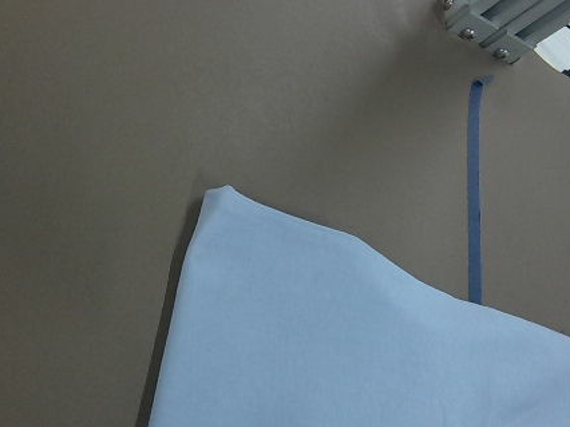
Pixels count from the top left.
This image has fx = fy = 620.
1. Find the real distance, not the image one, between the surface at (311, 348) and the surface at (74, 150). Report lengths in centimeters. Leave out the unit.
14.4
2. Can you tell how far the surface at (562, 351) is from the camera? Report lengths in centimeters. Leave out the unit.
39.3
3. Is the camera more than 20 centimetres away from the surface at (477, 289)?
Yes.
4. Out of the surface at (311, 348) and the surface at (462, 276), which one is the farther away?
surface at (462, 276)
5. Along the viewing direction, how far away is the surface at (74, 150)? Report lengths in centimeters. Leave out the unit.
27.1
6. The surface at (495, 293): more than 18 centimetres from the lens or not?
Yes.
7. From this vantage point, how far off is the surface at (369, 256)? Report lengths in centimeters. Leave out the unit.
33.9
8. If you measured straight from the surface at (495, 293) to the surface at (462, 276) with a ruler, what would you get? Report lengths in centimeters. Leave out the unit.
2.7
